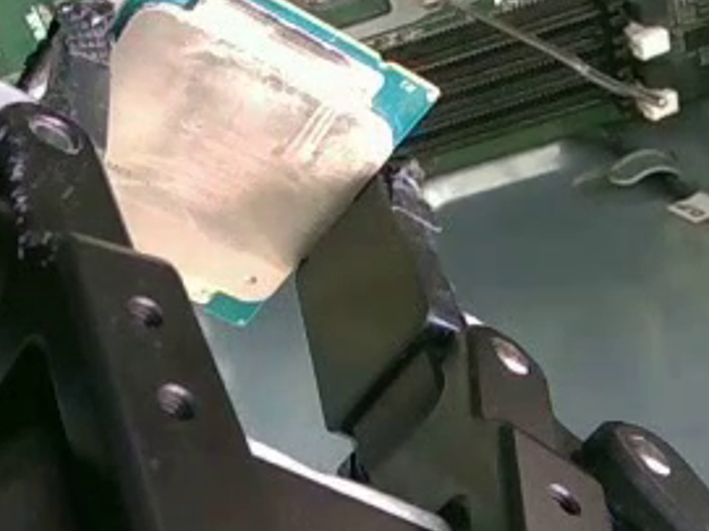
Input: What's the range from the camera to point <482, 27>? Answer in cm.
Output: About 29.3 cm
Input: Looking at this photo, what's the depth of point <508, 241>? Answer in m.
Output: About 0.303 m
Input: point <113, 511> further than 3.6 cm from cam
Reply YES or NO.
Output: YES
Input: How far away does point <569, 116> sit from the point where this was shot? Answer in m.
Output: About 0.316 m
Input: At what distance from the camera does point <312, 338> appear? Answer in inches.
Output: About 5.8 in
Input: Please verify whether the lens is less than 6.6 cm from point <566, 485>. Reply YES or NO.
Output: NO
